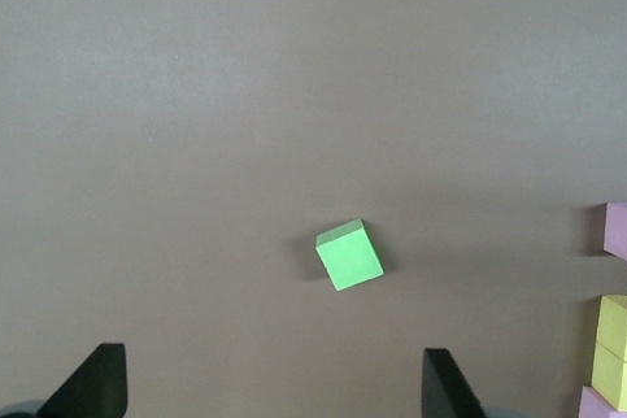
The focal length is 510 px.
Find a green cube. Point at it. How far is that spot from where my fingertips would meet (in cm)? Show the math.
Where the fingertips would meet: pixel (275, 374), depth ~ 16.4 cm
Green cube: pixel (349, 255), depth ~ 58.4 cm
Ahead = object depth - fingertip depth = 58.4 - 16.4 = 42.0 cm
Right of the fingertips ~ 6.0 cm
Down from the fingertips ~ 1.9 cm
Total distance = sqrt(ahead**2 + right**2 + down**2) = sqrt(42.0**2 + 6.0**2 + 1.9**2) = 42.5 cm
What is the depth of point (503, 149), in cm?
62.4
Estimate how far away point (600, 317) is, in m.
0.648
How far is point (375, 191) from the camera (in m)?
0.633
